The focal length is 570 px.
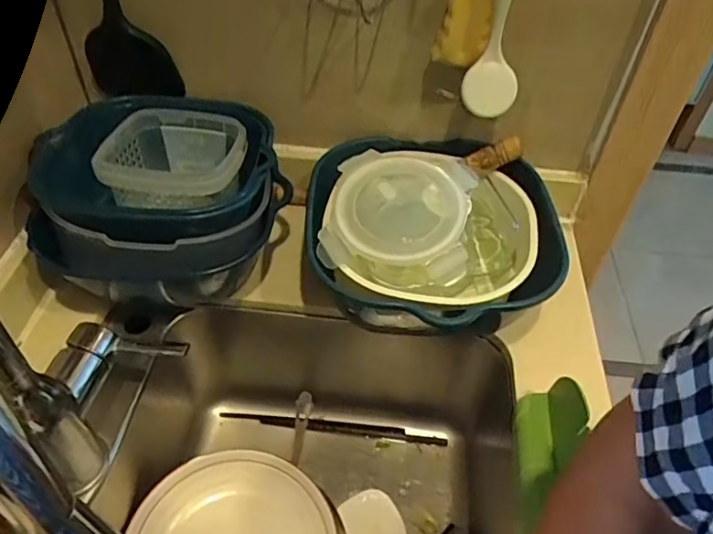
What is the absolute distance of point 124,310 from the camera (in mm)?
601

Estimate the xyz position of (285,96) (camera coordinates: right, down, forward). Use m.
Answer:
(-0.084, -0.202, 0.674)

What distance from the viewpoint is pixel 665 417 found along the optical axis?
0.276 metres

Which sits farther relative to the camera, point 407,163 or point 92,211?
point 407,163

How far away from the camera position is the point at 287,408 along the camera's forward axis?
738 mm

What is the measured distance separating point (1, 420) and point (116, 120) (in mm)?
429

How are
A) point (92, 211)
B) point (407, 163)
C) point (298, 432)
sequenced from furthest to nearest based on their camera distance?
point (298, 432)
point (407, 163)
point (92, 211)

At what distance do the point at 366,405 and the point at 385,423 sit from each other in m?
0.033

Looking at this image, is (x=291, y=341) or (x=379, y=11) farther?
(x=291, y=341)

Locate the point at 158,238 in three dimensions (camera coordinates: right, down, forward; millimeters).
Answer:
(-177, -26, 509)

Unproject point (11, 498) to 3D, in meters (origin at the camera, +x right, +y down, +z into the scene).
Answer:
(-0.113, 0.076, 0.187)

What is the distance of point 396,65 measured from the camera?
1.970 ft

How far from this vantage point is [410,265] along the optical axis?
0.513 m

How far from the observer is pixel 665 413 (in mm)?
275

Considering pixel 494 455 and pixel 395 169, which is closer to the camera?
pixel 395 169

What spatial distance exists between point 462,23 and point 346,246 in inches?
9.70

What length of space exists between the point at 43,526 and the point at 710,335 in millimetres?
287

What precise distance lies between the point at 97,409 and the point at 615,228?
2.104 feet

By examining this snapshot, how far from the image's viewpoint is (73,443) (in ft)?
1.525

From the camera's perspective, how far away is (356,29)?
575 mm

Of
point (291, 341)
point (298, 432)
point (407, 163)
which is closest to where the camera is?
point (407, 163)

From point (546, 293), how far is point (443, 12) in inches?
11.08

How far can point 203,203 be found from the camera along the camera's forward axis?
53.0cm
